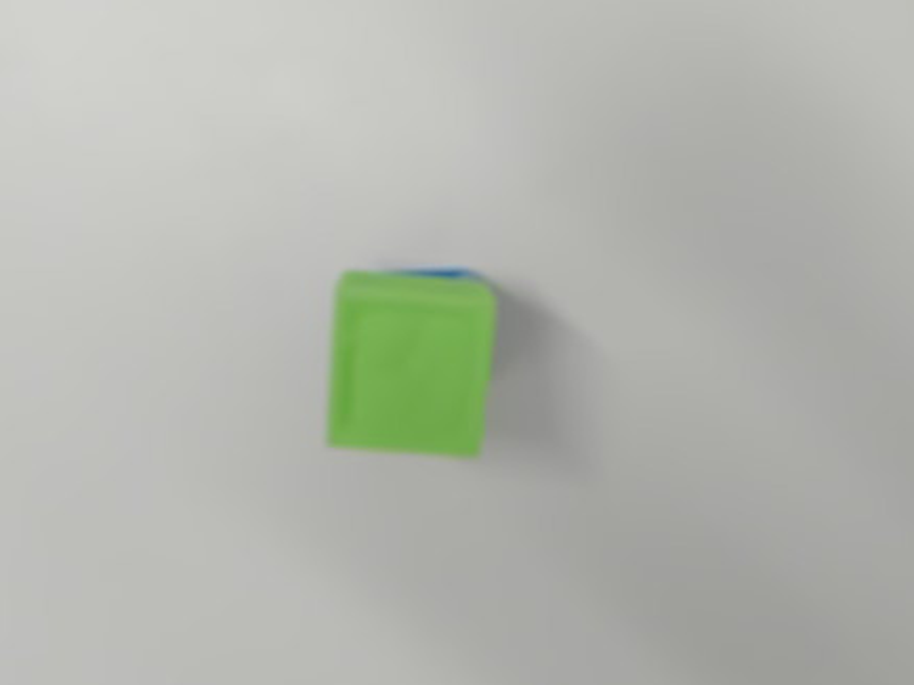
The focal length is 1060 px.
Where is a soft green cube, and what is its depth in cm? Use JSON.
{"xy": [412, 354], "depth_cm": 36.0}
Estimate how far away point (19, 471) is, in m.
0.48
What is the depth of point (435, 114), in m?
0.44
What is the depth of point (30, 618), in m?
0.50
